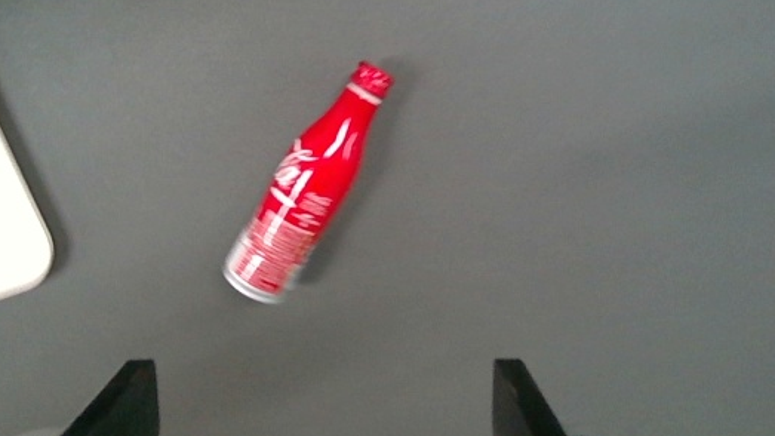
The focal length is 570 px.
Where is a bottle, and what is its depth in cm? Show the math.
Pixel: (316, 172)
Endpoints: (246, 294), (377, 66)
Size in pixels = sqrt((377 - 246)**2 + (294 - 66)**2) = 263 px
Physical size ~ 18.4 cm
Distance from the camera = focal length * physical size / size in pixels = 570 * 18.4 / 263 = 39.9 cm
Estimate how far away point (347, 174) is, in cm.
38.0
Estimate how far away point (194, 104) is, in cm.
42.4
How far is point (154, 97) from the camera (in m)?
0.42
